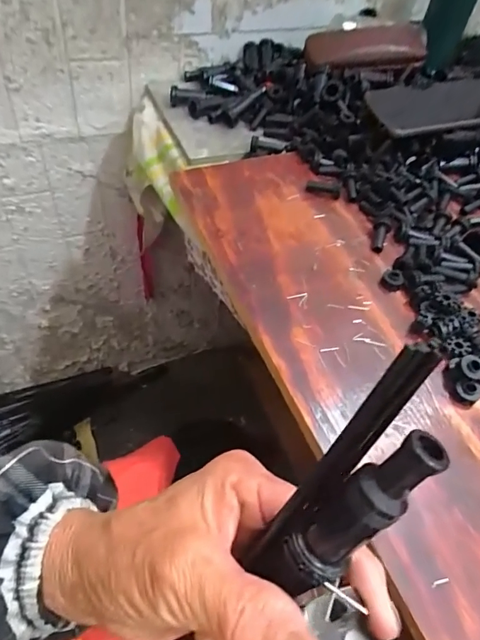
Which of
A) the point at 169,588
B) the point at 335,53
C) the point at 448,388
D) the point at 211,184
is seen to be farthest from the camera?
the point at 335,53

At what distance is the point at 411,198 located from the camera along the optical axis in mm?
485

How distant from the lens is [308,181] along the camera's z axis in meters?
0.50

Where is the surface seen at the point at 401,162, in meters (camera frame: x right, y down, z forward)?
(0.189, -0.185, 0.521)

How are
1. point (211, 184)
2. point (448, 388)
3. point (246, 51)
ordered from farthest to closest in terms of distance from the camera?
point (246, 51), point (211, 184), point (448, 388)

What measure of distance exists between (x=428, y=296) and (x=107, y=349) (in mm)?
876

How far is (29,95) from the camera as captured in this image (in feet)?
1.93

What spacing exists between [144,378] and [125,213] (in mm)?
586

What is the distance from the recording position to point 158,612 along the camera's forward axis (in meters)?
0.16

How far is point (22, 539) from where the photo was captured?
0.650ft

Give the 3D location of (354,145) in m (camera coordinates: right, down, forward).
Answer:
(0.132, -0.201, 0.511)

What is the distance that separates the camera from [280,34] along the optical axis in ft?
2.14

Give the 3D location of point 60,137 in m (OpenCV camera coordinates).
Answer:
(-0.263, -0.267, 0.652)

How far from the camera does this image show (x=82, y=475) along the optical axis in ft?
0.81

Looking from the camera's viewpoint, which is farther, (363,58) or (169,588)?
(363,58)

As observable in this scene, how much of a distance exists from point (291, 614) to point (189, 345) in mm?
1132

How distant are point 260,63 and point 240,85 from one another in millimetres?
66

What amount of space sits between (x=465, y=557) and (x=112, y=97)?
0.68m

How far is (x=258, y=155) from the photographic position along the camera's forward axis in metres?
0.54

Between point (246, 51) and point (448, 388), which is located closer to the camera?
point (448, 388)

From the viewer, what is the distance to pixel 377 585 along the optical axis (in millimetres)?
160

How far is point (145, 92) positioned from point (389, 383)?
2.148ft

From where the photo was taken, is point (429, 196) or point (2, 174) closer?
point (429, 196)
